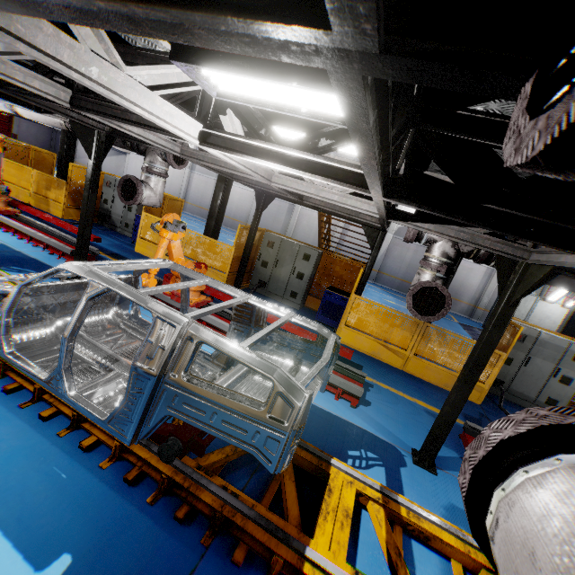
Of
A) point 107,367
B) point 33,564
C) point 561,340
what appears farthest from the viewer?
point 561,340

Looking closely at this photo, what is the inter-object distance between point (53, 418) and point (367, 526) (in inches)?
150

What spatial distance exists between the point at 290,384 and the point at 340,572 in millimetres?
1805

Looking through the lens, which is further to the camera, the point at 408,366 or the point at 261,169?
the point at 408,366

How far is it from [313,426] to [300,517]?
4.99 ft

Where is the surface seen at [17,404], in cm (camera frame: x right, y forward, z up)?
(-313, 334, -136)

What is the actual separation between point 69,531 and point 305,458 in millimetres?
2395

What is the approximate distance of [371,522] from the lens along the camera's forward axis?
132 inches

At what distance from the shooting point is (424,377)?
25.7 ft

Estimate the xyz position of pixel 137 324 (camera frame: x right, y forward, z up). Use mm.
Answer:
(-2543, 4887, -634)

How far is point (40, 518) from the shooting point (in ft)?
7.93

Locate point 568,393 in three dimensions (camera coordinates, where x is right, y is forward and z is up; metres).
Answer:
(7.67, 7.86, -2.91)

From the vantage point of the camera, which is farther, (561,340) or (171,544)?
(561,340)

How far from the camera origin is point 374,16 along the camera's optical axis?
0.54m

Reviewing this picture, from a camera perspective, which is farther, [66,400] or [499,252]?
[499,252]

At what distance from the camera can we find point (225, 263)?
9492mm

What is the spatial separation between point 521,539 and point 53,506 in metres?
3.47

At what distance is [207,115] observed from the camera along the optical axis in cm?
299

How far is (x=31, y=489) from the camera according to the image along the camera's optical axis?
260 cm

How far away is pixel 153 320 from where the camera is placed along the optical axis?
2.62 meters

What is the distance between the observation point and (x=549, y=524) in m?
0.61

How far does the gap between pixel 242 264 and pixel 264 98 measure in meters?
7.43

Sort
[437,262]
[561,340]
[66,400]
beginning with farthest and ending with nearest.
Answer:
[561,340] → [437,262] → [66,400]
